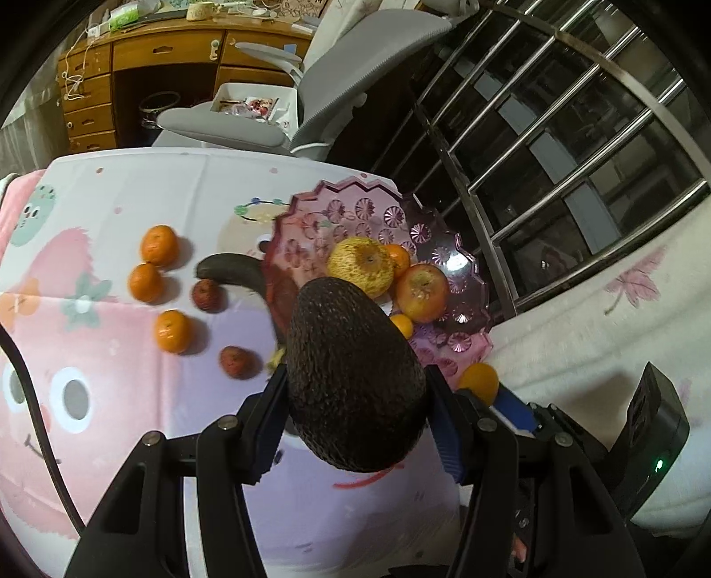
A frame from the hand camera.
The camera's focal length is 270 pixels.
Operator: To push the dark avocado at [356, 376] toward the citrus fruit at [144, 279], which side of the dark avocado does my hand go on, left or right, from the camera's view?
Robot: Right
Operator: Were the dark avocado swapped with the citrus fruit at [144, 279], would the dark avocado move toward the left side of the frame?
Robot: Yes
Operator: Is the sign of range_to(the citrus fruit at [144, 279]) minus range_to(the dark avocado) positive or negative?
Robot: Positive
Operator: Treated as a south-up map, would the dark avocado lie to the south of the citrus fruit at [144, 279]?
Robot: No
